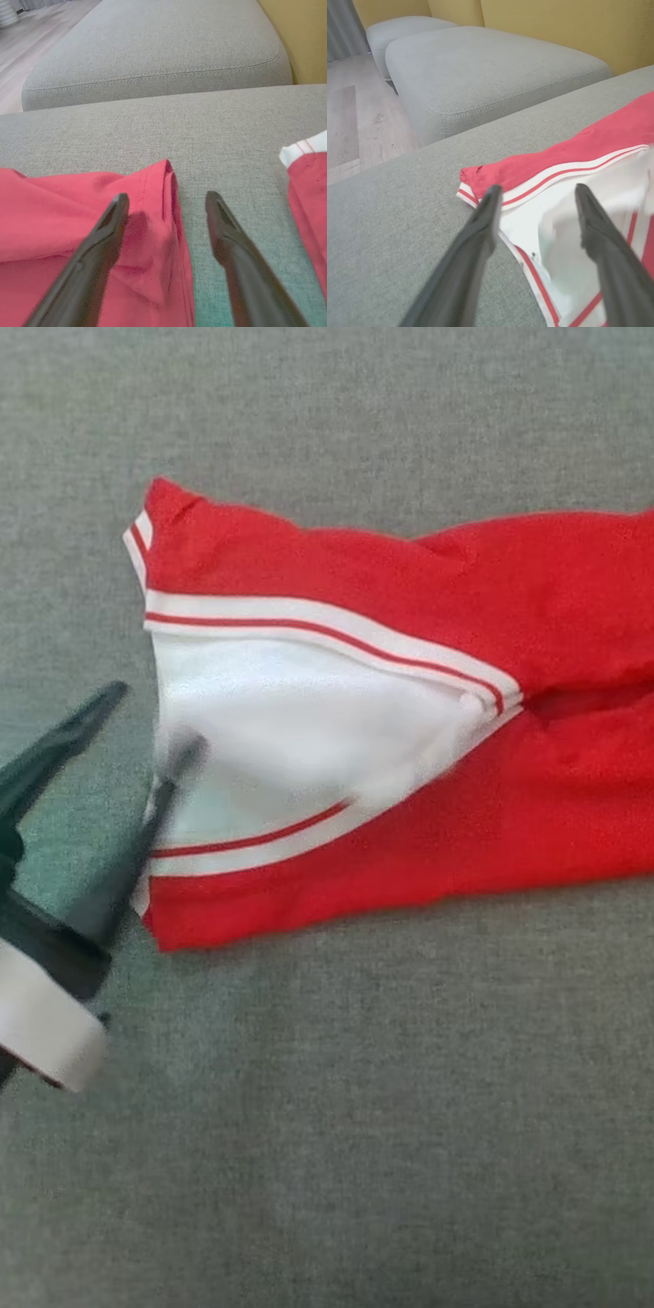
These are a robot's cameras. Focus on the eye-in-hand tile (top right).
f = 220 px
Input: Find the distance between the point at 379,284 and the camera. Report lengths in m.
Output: Approximately 0.171 metres.
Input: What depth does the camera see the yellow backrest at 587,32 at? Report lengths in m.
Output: Approximately 0.689 metres.
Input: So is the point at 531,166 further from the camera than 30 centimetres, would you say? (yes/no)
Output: No.
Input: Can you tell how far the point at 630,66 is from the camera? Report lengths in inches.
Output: Approximately 23.8 inches.
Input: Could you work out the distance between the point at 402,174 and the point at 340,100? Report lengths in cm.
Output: Approximately 178.1 centimetres.
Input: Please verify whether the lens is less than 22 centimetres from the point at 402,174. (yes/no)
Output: No.
